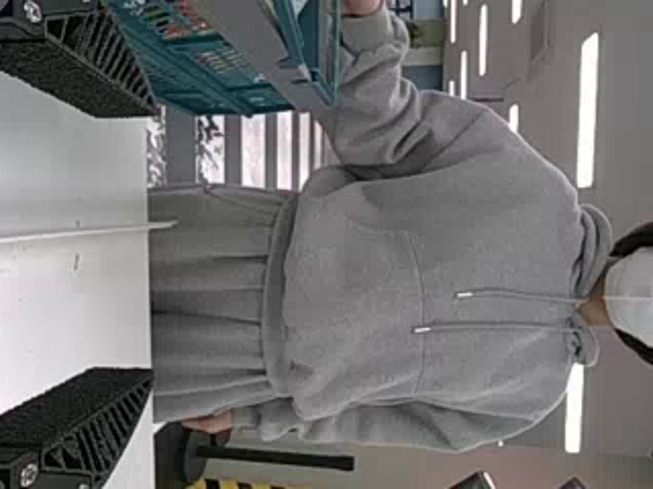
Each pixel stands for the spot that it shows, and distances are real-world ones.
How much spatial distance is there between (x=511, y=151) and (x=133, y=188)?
54.0 centimetres

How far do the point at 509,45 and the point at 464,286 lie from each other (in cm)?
679.5

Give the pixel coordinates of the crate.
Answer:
[194, 62]

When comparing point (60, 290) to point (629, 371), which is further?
point (629, 371)

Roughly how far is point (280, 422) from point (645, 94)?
3339mm

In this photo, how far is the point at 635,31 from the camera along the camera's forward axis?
3.07 m

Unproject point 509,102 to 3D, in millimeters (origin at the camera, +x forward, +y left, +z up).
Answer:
(6267, -2585, 2013)

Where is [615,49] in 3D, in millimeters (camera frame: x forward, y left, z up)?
(3336, -2181, 1476)

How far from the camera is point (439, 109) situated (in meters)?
0.69

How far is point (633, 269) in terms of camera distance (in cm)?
58.9

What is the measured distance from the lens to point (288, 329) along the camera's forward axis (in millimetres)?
601

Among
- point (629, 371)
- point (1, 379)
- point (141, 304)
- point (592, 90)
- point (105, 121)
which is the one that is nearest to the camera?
point (1, 379)

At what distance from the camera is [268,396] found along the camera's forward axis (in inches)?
27.47

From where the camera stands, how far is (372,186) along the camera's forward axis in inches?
26.28

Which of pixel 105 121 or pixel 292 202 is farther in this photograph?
pixel 292 202

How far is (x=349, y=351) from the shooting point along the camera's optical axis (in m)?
0.60

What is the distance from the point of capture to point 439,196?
0.65 m

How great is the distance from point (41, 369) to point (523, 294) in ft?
1.93
